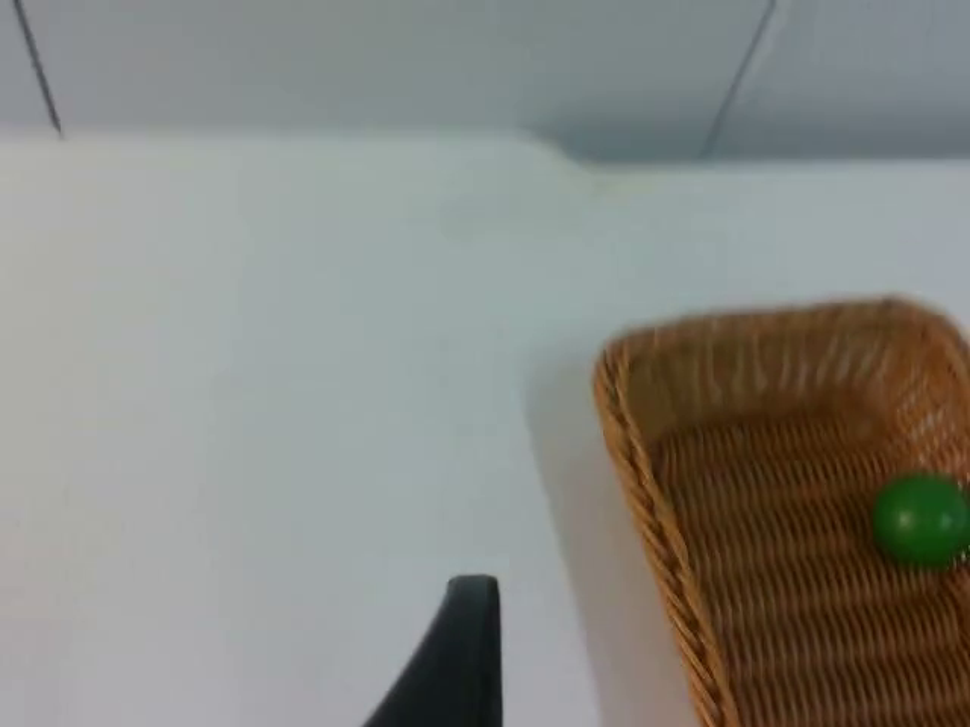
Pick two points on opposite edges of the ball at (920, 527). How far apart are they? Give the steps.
Actual size ≈ 4.5 cm
Edges: (920, 473), (920, 567)
Apparent size = 567 - 473 = 94 px
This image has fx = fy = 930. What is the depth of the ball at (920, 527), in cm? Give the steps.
Distance from the camera = focal length × actual size / apparent size = 930 × 4.5 / 94 = 44.5 cm
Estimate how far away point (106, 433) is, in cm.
46.0
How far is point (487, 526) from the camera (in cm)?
45.9
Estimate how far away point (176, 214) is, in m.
0.540
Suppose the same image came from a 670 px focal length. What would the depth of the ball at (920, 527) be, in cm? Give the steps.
Distance from the camera = focal length × actual size / apparent size = 670 × 4.5 / 94 = 32.1 cm
